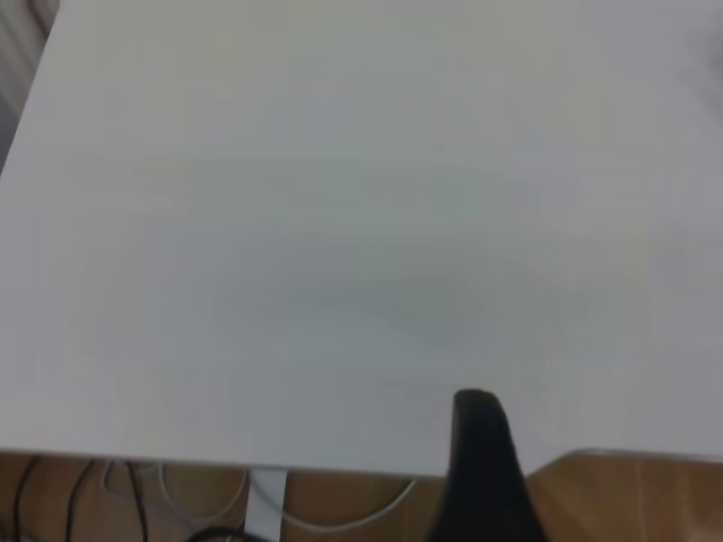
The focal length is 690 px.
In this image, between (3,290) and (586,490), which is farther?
(586,490)

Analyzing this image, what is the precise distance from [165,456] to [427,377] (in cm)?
18.1

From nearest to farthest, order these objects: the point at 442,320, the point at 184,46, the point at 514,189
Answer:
1. the point at 442,320
2. the point at 514,189
3. the point at 184,46

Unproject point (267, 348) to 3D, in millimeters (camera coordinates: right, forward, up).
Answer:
(-72, 489, -49)

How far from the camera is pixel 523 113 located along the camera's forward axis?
22.55 inches

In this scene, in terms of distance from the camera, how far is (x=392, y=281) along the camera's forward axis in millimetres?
510

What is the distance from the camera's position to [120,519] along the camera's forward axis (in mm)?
1110

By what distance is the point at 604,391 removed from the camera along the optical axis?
18.63 inches

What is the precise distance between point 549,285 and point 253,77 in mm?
302

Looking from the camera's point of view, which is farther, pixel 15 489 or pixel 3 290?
pixel 15 489

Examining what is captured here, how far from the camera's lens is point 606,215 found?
20.93 inches

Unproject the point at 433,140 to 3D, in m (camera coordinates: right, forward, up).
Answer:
(0.052, 0.563, 0.113)

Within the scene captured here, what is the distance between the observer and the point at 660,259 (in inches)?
20.28

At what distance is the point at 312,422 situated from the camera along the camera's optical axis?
0.465 m

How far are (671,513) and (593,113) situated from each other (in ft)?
2.643

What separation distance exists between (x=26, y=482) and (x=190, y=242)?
83.2 centimetres

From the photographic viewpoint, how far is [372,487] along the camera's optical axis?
1.118 meters

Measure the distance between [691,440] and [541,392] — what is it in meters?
0.099

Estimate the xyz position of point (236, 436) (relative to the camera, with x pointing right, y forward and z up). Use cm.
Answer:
(-8.8, 46.2, -10.5)

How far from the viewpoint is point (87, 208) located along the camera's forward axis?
539mm

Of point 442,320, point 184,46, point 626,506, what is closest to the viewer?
point 442,320

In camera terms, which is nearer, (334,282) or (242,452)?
(242,452)

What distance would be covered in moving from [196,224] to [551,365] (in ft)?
0.930
